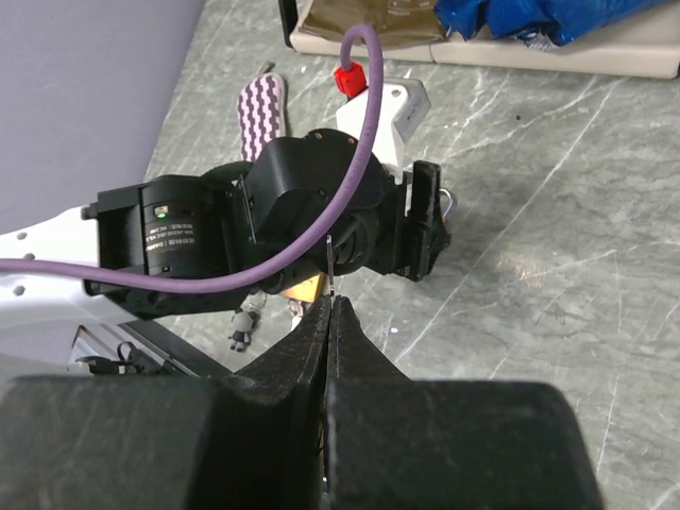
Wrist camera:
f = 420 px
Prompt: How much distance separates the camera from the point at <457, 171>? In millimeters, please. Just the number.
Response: 438

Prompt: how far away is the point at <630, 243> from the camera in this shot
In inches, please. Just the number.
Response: 13.4

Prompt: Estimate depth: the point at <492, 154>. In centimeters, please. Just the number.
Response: 42.1

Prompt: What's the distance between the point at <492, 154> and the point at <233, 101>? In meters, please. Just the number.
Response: 0.446

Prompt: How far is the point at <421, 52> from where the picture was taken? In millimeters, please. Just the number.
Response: 471

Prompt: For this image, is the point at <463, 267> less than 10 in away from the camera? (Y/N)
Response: N.

